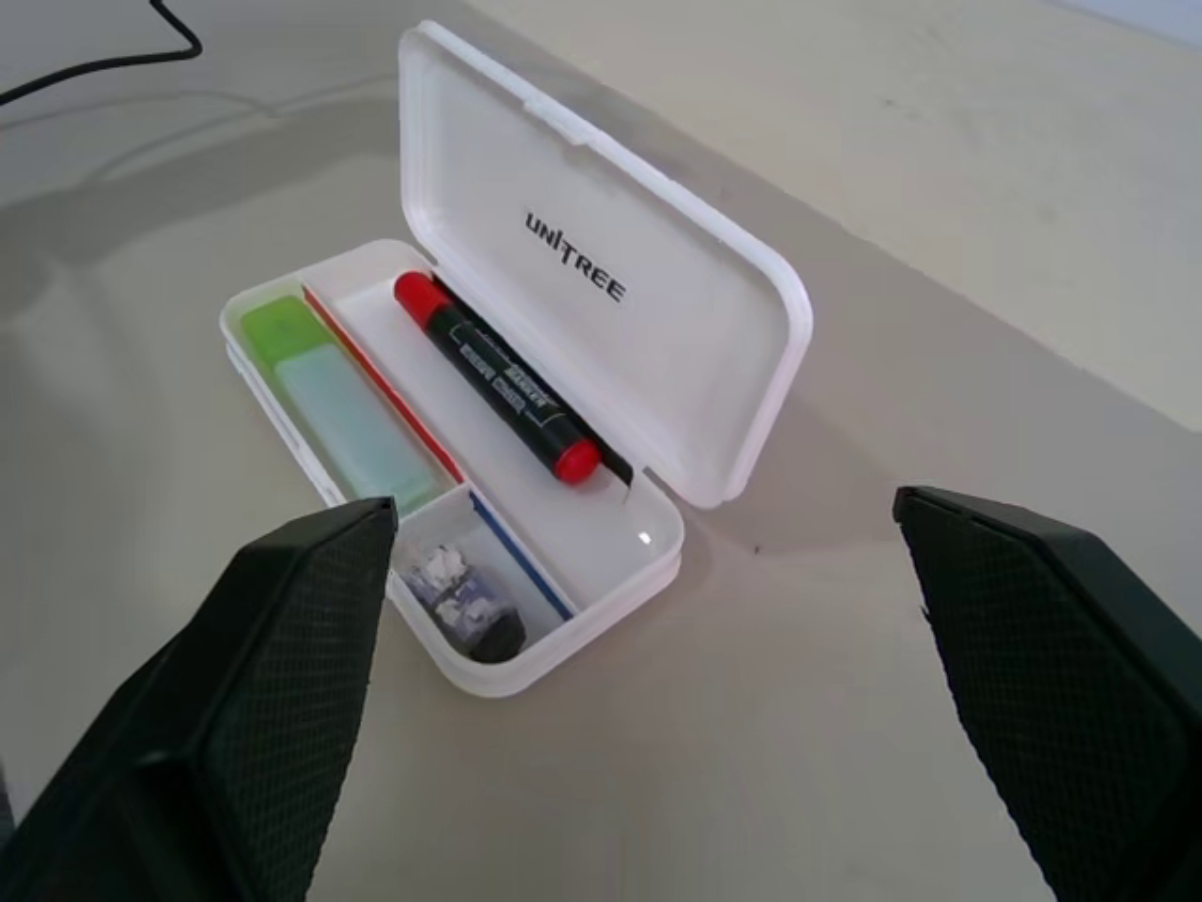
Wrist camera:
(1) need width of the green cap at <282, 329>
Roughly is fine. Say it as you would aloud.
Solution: one inch
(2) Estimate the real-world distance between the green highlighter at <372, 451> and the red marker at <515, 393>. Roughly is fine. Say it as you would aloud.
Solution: two inches
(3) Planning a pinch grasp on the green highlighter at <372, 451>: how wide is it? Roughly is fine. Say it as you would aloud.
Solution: one inch
